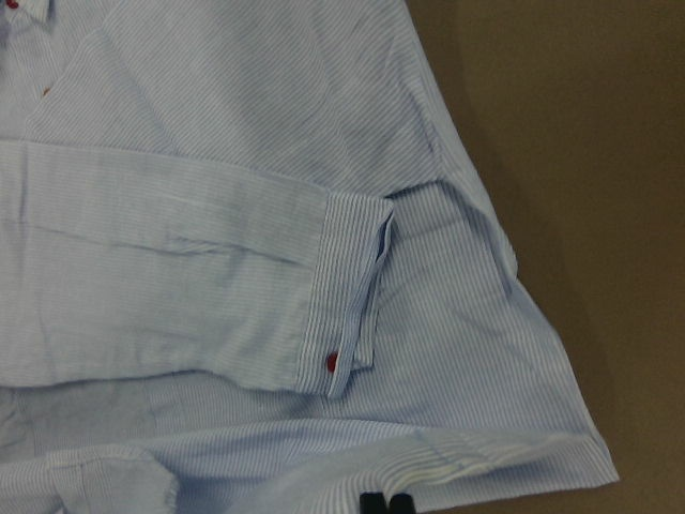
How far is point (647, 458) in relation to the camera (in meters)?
0.256

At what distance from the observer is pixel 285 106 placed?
0.282m

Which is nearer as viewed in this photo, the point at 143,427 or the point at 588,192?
the point at 588,192

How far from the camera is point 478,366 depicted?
27.2 cm

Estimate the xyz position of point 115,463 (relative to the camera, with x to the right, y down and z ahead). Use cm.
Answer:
(-13.2, 12.0, 28.6)

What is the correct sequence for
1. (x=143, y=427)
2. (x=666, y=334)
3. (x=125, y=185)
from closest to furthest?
(x=666, y=334), (x=125, y=185), (x=143, y=427)

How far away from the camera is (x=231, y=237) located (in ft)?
1.023

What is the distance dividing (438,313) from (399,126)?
104 mm

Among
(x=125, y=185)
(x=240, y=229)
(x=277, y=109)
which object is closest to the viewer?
(x=277, y=109)

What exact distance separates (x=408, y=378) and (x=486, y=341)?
0.050 meters

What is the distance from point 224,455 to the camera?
0.305m

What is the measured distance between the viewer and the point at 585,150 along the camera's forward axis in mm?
244

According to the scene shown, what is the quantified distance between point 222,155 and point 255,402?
0.521 ft

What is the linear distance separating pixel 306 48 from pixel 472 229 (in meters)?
0.134

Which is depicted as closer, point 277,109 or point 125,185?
point 277,109

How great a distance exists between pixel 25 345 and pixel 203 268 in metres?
0.182

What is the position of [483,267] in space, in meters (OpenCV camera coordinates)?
(0.073, 0.006, 0.260)

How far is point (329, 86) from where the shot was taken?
0.882 feet

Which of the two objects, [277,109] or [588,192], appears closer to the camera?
[588,192]

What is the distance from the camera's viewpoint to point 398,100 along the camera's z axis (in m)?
0.262

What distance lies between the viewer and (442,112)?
0.852ft

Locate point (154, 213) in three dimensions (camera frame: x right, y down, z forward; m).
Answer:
(-0.125, -0.028, 0.328)

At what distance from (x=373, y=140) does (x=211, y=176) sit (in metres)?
0.105
